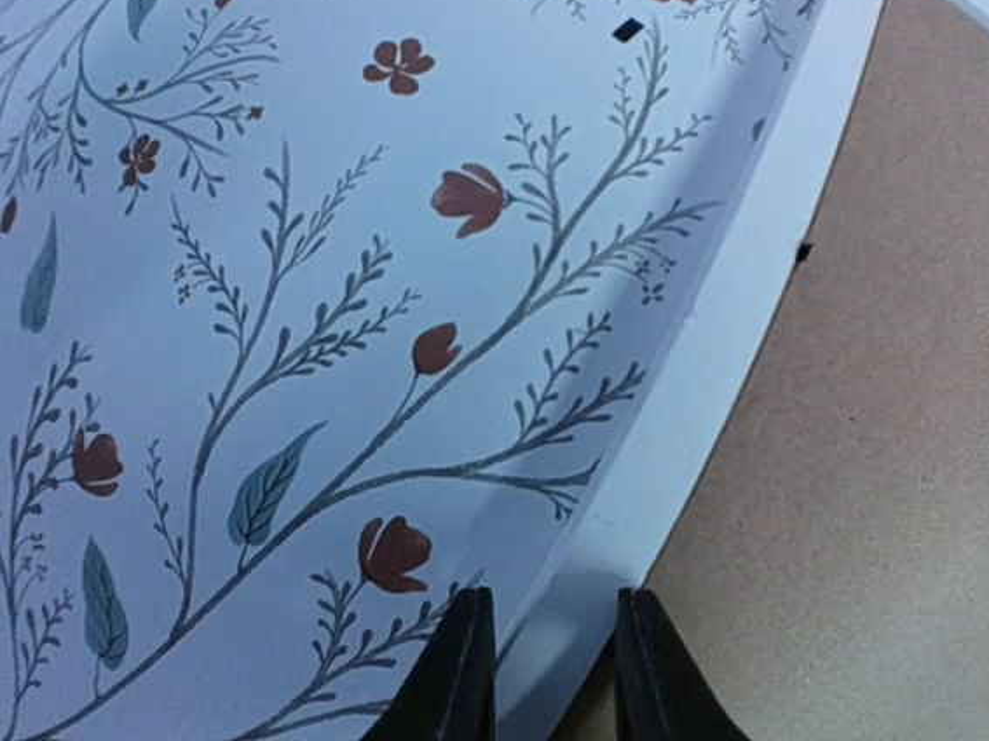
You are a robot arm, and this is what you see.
(1) In which lateral direction, left or right, does the brown backing board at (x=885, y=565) sit relative to the gripper?
Solution: right
(2) How much approach distance remains between the fingertips and the brown backing board? (in centimetres) Leave out the unit.
Solution: 1.0
